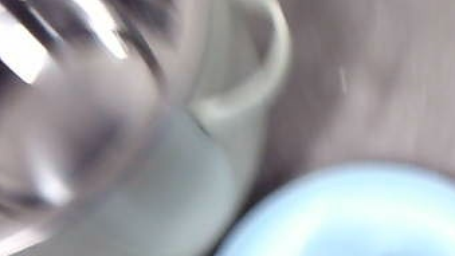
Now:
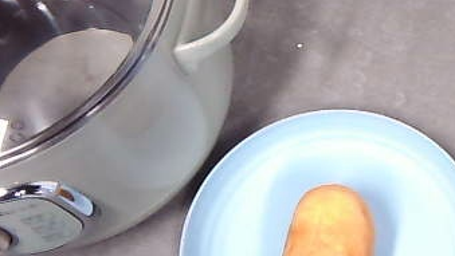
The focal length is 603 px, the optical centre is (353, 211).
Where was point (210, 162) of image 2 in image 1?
[232, 219]
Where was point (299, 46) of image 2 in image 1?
[342, 79]
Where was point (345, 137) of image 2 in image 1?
[392, 200]
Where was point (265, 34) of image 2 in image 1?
[302, 63]
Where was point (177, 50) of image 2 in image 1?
[199, 113]
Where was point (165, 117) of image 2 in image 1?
[182, 187]
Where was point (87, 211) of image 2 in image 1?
out of view
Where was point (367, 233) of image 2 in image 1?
out of view
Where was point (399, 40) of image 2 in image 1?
out of view
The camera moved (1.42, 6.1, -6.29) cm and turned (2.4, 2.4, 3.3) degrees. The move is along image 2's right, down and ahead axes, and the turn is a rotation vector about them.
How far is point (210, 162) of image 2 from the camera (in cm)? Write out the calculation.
Match in image 1: (232, 219)
Lens distortion: small
With the camera's turn undone = (232, 219) rotated by (-2.4, -2.4, -3.3) degrees = (207, 252)
Disparity in y = 252 - 162 = 90 px
Pixels from centre = 252 - 211 = 41 px
Depth = (focal length * move down - pixels from centre * move ahead) / disparity = (603 * 6.1 - 41 * (-6.29)) / 90 = (3678.3 - (-257.89)) / 90 = 3936.19 / 90 = 43.7 cm
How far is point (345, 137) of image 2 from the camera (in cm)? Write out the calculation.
Match in image 1: (392, 200)
Lens distortion: small
With the camera's turn undone = (392, 200) rotated by (-2.4, -2.4, -3.3) degrees = (367, 224)
Disparity in y = 224 - 137 = 87 px
Pixels from centre = 224 - 211 = 13 px
Depth = (focal length * move down - pixels from centre * move ahead) / disparity = (603 * 6.1 - 13 * (-6.29)) / 87 = (3678.3 - (-81.77)) / 87 = 3760.07 / 87 = 43.2 cm
